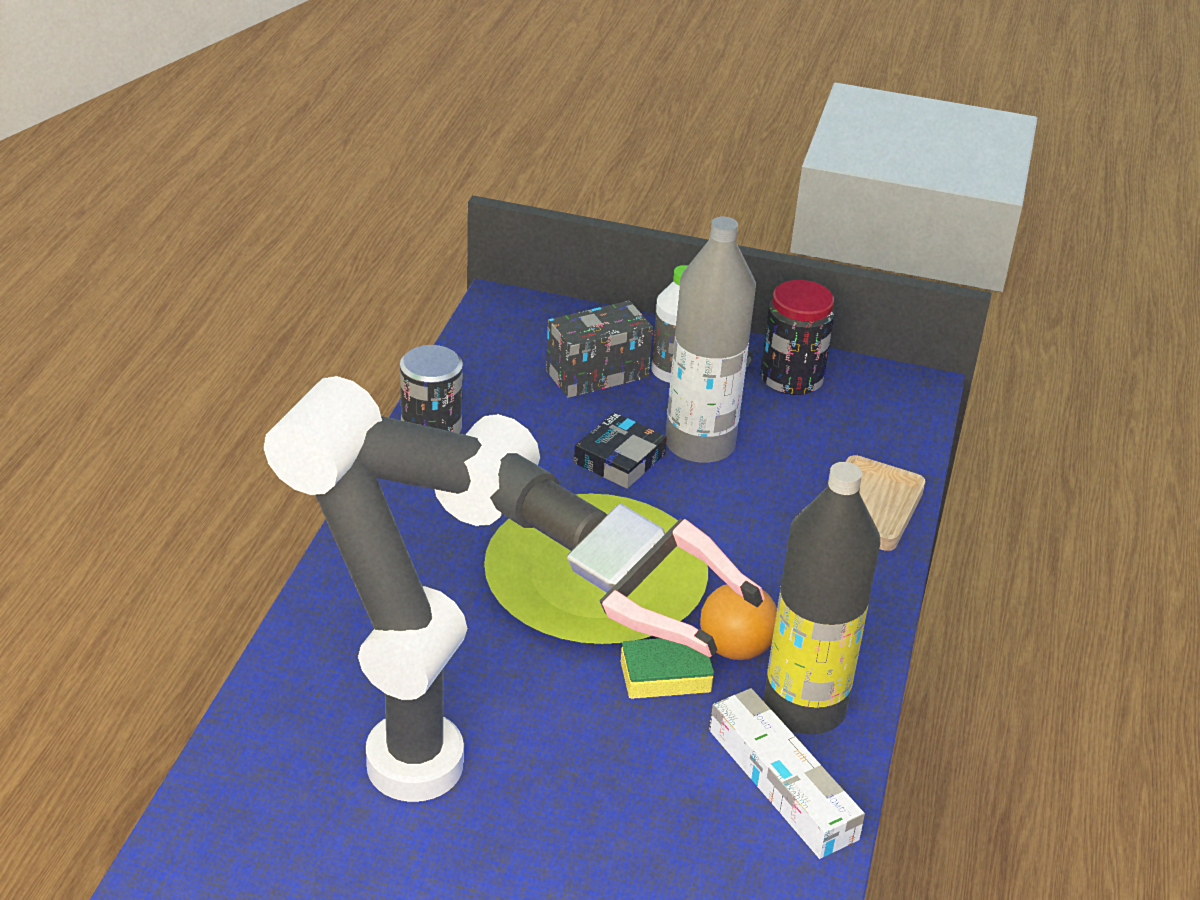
depth of the jar seen at (797, 337) relative to the sponge seen at (664, 668), how much more
Options: 0.23 meters | 0.64 meters | 0.14 meters | 0.38 meters
0.38 meters
Range to the bottle seen at (710, 348)?
Options: 3.61 meters | 1.20 meters | 6.26 meters | 2.08 meters
2.08 meters
Can you tell how far pixel (373, 737) is from the camera?
Options: 18.62 meters | 8.48 meters | 1.76 meters | 3.86 meters
1.76 meters
